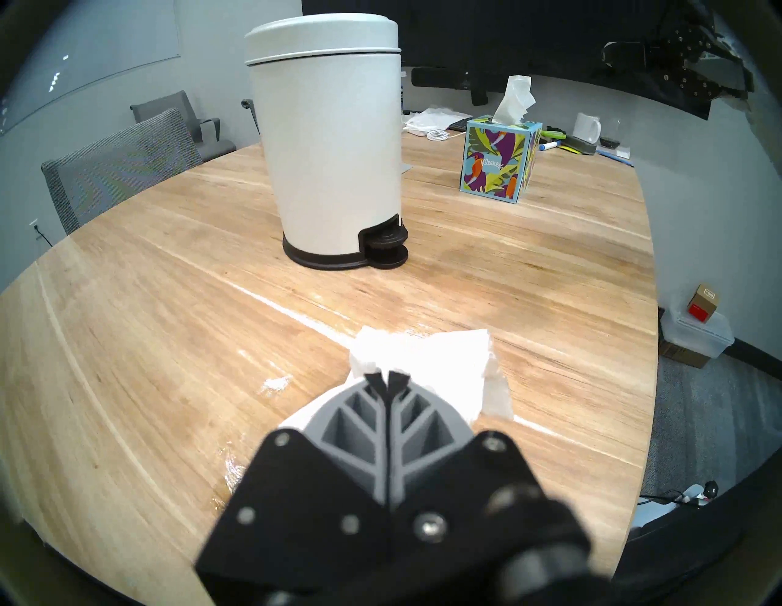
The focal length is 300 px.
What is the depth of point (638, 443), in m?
0.204
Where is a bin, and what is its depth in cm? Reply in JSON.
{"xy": [330, 140], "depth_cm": 28.5}
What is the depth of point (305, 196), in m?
0.329
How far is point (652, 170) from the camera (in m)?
0.948
